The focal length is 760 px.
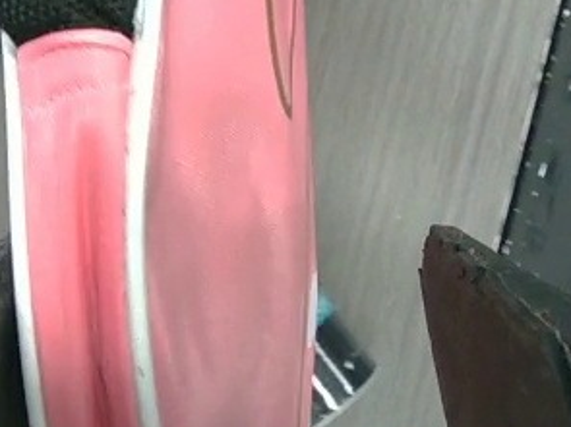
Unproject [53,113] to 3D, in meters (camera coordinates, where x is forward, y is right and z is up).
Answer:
(0.104, -0.032, 0.014)

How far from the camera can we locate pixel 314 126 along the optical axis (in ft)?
1.454

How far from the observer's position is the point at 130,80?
106mm

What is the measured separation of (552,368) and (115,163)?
6.1 centimetres

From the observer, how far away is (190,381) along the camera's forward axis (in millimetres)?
117

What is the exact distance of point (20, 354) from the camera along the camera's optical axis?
113mm

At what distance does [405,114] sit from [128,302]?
0.351 metres

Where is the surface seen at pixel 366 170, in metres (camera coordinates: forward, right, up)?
(0.440, 0.047, 0.025)

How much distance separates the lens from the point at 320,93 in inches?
17.41

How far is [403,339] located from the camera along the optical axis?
0.440 m

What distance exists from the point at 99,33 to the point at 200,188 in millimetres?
29

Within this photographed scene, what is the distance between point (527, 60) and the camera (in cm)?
43.0

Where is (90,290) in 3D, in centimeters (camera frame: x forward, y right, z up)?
(10.7, -2.8, -1.1)

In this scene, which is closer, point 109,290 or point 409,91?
point 109,290

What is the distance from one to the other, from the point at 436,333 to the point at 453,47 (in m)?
0.327

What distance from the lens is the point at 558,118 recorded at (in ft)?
1.407

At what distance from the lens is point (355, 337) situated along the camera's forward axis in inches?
17.42

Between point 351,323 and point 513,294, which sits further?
point 351,323

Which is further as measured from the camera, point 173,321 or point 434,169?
point 434,169

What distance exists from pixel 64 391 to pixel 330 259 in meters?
0.341

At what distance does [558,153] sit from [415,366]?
0.473ft
